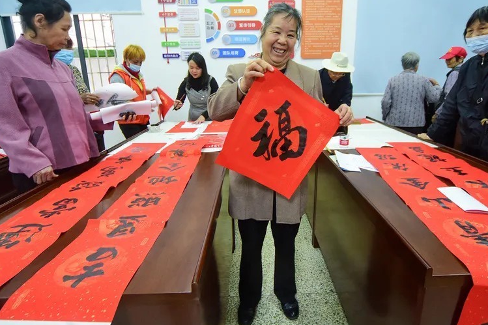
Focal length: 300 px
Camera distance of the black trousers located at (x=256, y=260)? approximately 1.46 metres
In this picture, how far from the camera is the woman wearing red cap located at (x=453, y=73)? approximately 2.69 metres
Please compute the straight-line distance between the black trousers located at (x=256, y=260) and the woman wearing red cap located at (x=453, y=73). approximately 2.40 metres
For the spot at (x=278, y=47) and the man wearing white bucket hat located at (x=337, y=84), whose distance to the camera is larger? the man wearing white bucket hat located at (x=337, y=84)
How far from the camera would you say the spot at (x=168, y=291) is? approximately 0.81 metres
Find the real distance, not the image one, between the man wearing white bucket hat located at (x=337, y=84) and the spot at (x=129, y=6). approximately 2.43 metres
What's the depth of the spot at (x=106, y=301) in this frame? approximately 0.78 metres
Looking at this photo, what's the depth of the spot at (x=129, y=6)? approximately 3.37 metres
